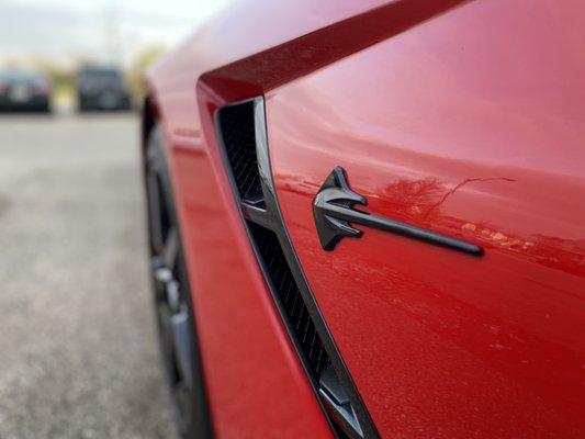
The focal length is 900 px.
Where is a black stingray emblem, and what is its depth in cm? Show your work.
Position in the image: (346, 215)
Endpoints: (313, 202), (482, 252)
Span in the image = √((482 − 313)² + (252 − 202)²) = 176 px
Physical span ≈ 15.3 cm
Depth = focal length × physical span ÷ span in the image = 900 × 15.3 ÷ 176 = 78.2 cm
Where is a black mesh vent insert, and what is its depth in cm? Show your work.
Position in the image: (290, 297)
Endpoints: (252, 223), (322, 370)
Span in the image = √((322 − 252)² + (370 − 223)²) = 163 px
Physical span ≈ 15.3 cm
Depth = focal length × physical span ÷ span in the image = 900 × 15.3 ÷ 163 = 84.5 cm
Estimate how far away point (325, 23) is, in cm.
82.7
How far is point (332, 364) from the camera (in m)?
0.82
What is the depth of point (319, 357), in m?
0.83
